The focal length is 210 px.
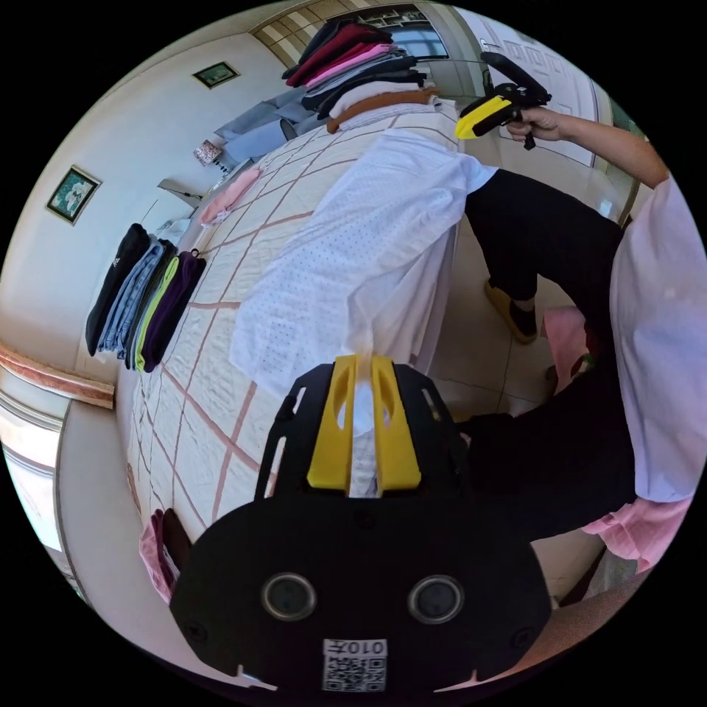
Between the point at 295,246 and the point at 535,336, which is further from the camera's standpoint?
the point at 535,336

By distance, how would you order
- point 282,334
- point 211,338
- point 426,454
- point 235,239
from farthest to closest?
point 235,239 > point 211,338 > point 282,334 > point 426,454

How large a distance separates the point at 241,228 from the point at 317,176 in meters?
0.232

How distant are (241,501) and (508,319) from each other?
2.892 feet

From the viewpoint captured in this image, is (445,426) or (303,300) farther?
(303,300)

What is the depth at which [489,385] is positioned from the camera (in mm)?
635

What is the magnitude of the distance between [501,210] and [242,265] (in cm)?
51.0

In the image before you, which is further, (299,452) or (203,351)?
(203,351)

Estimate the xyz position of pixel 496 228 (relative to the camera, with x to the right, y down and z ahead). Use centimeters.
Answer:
(28.6, -27.1, 31.4)

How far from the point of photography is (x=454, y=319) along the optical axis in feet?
2.464

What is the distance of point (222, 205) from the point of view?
20.97 inches

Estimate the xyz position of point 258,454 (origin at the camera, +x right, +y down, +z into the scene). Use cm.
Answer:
(-11.4, 10.9, 21.2)

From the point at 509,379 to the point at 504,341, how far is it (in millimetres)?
143

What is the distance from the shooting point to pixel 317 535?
0.138ft

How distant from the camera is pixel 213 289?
37.6 cm

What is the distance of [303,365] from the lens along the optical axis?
20.0cm

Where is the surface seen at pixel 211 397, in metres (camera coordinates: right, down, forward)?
(-0.224, 0.056, 0.272)

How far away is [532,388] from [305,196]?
858mm

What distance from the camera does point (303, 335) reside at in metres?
0.204

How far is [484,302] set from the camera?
0.712 m

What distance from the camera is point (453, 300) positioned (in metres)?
0.770

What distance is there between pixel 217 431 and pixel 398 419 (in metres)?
0.282

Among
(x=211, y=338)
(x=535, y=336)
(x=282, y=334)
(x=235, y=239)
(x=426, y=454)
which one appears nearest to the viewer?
(x=426, y=454)
